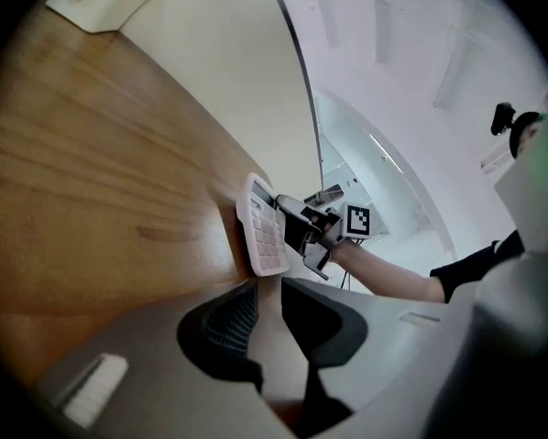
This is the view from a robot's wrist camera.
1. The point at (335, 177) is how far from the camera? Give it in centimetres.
329.7 cm
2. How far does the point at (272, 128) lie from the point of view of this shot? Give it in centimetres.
37.9 cm
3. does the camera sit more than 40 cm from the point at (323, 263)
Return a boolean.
false
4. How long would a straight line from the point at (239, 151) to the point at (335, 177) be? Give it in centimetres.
351.0 cm
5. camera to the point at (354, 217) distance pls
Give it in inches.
9.1 in
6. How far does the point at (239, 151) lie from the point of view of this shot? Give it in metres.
0.353 m
